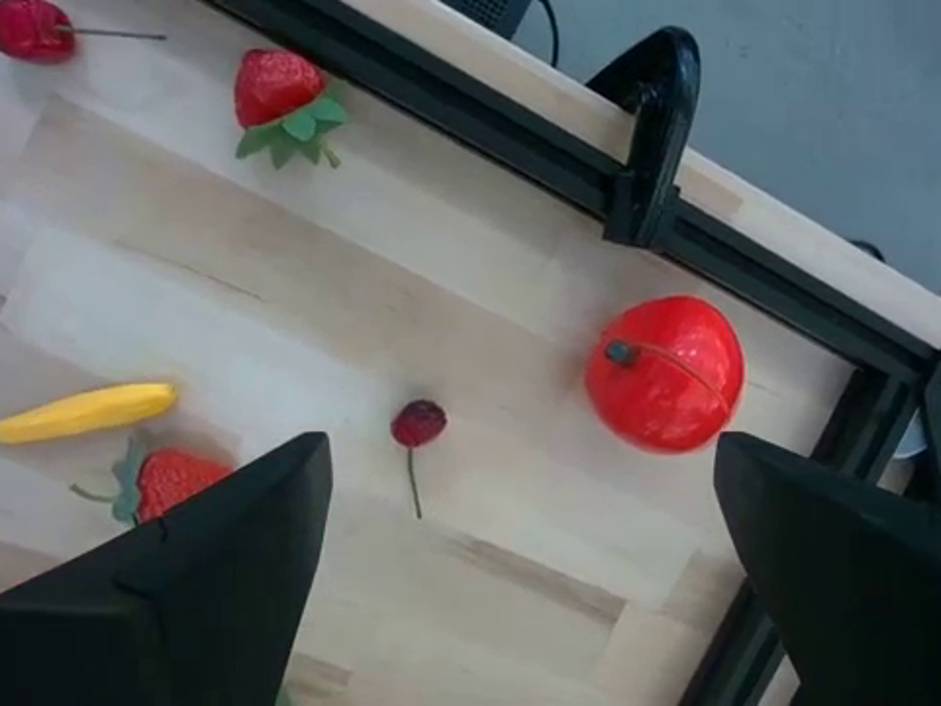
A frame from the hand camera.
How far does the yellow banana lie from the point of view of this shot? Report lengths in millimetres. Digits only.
233
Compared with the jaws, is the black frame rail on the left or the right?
right
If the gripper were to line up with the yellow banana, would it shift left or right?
left
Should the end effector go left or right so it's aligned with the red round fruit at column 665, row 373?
right
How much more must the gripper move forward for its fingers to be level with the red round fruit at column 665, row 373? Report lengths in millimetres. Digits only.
111
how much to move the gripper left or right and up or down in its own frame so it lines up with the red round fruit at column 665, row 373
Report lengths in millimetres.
right: 54, then down: 30
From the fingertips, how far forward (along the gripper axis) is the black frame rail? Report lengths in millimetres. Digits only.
153
